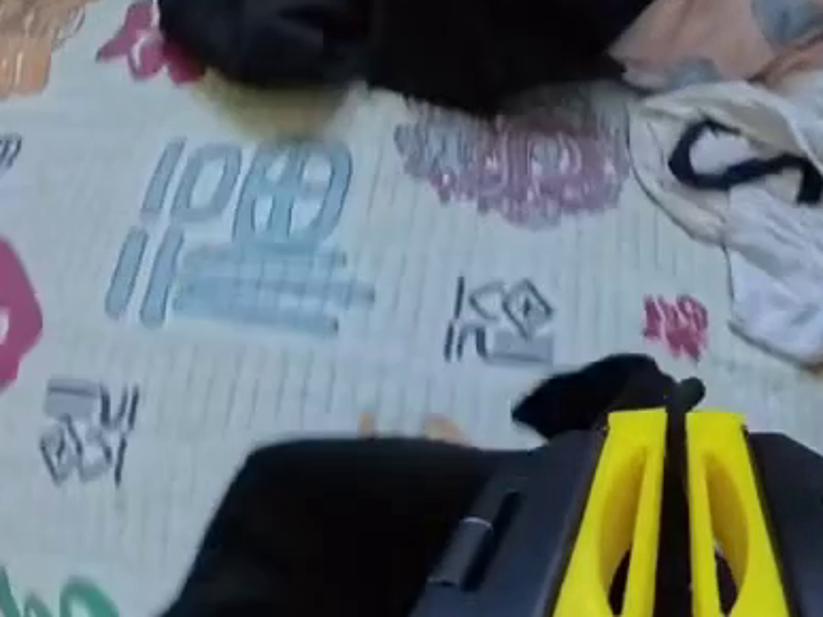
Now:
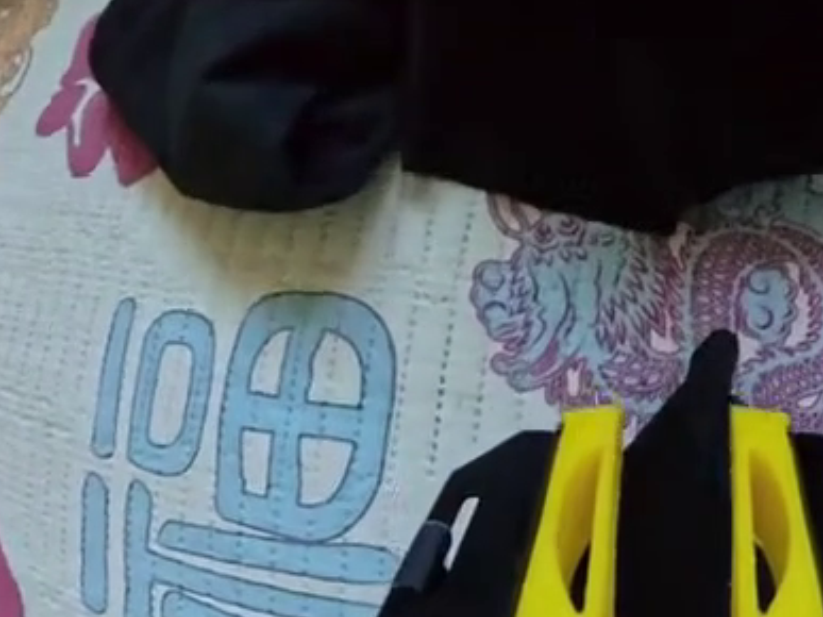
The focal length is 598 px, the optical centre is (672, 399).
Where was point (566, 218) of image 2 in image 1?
[442, 107]
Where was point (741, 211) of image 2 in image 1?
[528, 105]
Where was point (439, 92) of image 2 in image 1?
[385, 46]
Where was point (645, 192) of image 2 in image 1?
[485, 99]
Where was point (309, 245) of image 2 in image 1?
[304, 115]
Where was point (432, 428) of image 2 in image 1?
[370, 195]
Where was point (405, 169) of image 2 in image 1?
[365, 81]
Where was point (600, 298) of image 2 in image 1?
[460, 143]
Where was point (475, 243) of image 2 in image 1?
[396, 116]
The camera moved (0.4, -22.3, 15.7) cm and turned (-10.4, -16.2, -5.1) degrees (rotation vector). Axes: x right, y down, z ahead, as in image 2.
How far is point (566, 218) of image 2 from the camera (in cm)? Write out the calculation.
Same point in image 1: (442, 107)
Lens distortion: too large to triangulate
Estimated depth ≈ 22.0 cm
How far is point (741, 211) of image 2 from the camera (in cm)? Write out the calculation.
Same point in image 1: (528, 105)
Lens distortion: too large to triangulate
Estimated depth ≈ 23.0 cm
